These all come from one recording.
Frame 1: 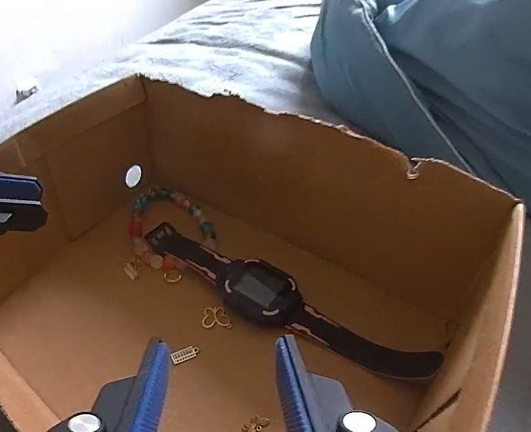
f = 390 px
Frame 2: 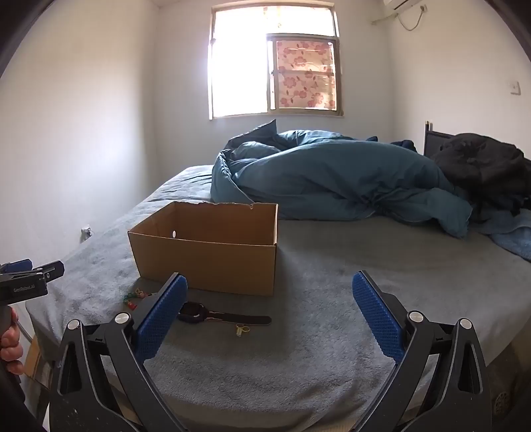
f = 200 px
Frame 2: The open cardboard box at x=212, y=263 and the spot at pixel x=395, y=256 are 445 mm apart.
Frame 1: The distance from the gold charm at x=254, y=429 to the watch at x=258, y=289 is 90 mm.
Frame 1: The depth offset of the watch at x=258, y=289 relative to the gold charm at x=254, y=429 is 56 mm.
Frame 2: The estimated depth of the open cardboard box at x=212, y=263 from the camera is 336 mm.
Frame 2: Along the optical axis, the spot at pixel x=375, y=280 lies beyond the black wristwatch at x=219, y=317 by 81 mm.
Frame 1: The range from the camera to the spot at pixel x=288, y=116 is 243 mm.
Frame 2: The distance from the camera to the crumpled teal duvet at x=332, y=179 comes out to 662 mm.
